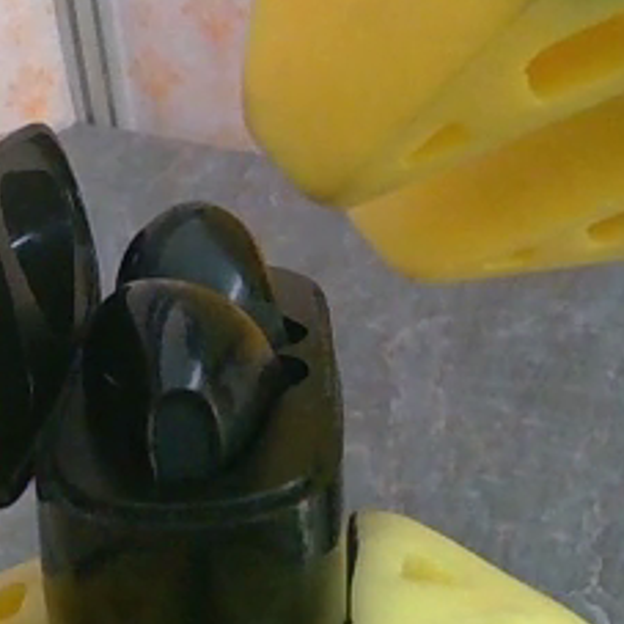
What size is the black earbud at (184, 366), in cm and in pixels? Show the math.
True size: about 1.3 cm
Edge pixels: (98, 453), (241, 309)
Size in the image = sqrt((241 - 98)^2 + (453 - 309)^2) = 203 px
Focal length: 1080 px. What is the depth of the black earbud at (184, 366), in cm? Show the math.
Distance = focal length * true size / size in the image = 1080 * 1.3 / 203 = 6.9 cm
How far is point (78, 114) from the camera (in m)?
0.969
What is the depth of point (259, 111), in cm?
10.5
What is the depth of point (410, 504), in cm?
49.3
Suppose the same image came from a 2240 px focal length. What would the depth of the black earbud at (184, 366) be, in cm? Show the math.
Distance = focal length * true size / size in the image = 2240 * 1.3 / 203 = 14.3 cm
